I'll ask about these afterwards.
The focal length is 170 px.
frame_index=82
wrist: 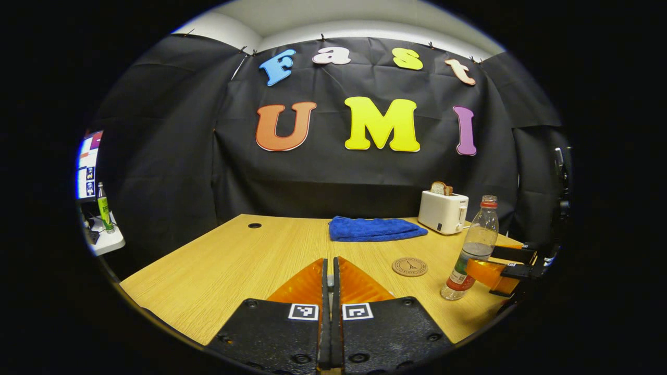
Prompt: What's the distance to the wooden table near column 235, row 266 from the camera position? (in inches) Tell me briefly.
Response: Maybe 11.7 in.

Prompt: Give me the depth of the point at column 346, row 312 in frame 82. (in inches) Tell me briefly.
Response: I'd say 2.5 in.

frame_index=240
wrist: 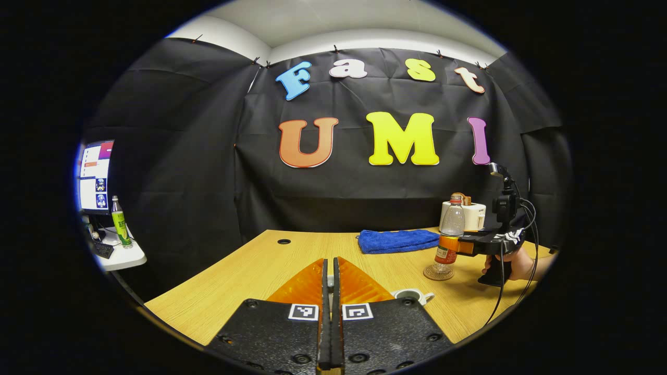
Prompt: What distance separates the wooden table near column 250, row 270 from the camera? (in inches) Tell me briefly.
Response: Estimated at 13.6 in.

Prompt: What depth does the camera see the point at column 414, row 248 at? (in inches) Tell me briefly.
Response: That's 19.3 in.

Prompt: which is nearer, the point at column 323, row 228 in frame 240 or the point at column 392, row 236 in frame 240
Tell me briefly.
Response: That's the point at column 392, row 236 in frame 240.

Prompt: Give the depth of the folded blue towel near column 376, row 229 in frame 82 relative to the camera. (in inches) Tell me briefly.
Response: 20.6 in or so.

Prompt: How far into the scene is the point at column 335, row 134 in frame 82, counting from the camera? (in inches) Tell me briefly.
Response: Maybe 27.8 in.

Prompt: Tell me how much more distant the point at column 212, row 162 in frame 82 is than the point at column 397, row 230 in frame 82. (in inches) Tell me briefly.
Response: It's 8.2 in deeper.

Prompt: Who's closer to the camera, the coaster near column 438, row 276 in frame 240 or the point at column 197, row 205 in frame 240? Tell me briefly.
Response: The nearer one is the coaster near column 438, row 276 in frame 240.

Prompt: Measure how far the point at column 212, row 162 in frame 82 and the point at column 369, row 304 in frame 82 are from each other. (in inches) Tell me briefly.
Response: Best guess: 37.9 in.

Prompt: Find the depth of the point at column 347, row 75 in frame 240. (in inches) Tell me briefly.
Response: Looks like 30.5 in.

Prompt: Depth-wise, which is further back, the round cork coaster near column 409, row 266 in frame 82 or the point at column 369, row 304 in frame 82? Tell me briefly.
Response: The round cork coaster near column 409, row 266 in frame 82 is the more distant one.

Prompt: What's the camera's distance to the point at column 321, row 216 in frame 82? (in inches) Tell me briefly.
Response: Roughly 29.1 in from the viewpoint.

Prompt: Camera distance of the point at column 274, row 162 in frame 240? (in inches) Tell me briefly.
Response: Maybe 31.5 in.

